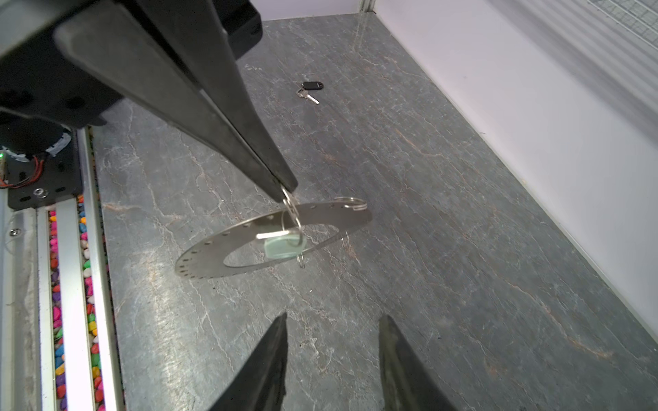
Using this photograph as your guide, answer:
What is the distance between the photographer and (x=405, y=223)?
39.3 cm

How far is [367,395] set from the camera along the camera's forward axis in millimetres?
279

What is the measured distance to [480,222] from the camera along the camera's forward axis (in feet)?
1.389

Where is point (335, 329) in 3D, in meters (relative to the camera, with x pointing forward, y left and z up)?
(0.303, -0.004, -0.163)

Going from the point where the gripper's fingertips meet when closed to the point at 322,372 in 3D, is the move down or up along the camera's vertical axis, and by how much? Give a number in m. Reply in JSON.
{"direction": "down", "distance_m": 0.149}

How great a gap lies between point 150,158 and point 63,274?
17.1cm

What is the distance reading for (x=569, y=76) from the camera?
40.7 cm

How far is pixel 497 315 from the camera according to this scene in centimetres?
35.1

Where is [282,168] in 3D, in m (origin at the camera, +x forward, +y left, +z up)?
(0.098, 0.021, 0.012)

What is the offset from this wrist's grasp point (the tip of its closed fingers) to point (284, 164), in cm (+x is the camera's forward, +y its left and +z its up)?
(0.5, 2.0, 6.4)

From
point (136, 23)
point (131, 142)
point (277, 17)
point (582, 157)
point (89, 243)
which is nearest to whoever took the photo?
point (136, 23)

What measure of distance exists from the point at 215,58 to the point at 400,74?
598 mm

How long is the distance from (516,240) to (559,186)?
159 millimetres

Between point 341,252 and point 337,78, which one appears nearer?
point 341,252

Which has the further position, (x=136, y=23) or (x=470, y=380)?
(x=470, y=380)

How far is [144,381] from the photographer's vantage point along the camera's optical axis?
24.9 cm

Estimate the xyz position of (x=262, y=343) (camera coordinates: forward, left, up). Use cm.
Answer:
(8.0, 2.4, -4.7)

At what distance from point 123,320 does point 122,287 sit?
3.7cm

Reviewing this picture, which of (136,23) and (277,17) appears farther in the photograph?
(277,17)

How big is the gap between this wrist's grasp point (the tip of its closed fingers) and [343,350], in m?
0.241

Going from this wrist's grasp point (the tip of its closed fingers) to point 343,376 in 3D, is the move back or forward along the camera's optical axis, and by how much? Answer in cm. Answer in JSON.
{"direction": "forward", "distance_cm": 18.8}

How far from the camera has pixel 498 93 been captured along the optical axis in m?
0.506

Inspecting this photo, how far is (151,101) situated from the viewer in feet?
0.245

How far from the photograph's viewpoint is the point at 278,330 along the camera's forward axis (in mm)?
92

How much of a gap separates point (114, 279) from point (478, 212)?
568mm

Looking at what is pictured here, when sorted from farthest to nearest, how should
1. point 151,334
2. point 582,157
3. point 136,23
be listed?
point 582,157 → point 151,334 → point 136,23

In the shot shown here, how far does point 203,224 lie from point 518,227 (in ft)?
1.795
